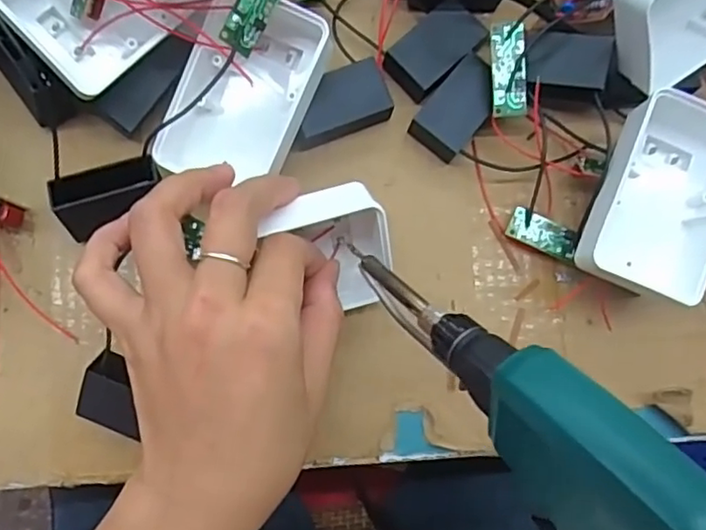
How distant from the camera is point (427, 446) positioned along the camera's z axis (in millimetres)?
302

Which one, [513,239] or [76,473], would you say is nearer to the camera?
[76,473]

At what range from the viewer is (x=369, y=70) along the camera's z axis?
316 mm

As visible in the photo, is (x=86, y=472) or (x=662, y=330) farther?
(x=662, y=330)

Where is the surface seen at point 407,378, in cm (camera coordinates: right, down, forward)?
(2.7, 5.7, 30.6)

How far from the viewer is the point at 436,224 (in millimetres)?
322

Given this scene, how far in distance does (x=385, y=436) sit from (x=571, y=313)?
115 mm

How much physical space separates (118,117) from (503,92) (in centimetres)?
18.8

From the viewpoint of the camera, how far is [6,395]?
0.286 m

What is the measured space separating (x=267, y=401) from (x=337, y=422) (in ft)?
0.296

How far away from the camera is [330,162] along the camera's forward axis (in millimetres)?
322

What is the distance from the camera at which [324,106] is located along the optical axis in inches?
12.21

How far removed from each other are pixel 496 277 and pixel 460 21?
0.439 ft

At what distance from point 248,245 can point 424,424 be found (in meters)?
0.134

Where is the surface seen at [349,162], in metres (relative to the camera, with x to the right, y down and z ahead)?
(-0.002, -0.053, 0.323)

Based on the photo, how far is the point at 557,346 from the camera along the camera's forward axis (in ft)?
1.035

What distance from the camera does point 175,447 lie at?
0.735ft

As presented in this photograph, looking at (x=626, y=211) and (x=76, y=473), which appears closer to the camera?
(x=76, y=473)

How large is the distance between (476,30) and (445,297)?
139 millimetres

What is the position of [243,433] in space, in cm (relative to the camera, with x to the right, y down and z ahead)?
(-4.0, 6.1, 21.9)

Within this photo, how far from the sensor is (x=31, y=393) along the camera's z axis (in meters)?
0.287

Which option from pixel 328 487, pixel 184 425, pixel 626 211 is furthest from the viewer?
pixel 328 487

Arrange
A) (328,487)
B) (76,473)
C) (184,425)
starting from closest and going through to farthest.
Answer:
(184,425) < (76,473) < (328,487)
